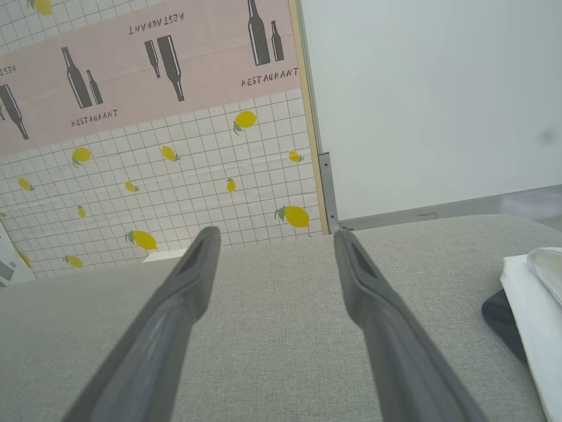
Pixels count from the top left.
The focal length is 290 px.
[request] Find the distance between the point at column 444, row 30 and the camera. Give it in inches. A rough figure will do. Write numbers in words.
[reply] thirty-seven inches
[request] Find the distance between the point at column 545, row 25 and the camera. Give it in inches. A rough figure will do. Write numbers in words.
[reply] thirty-six inches
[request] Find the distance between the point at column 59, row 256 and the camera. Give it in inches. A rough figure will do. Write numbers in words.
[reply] forty-five inches
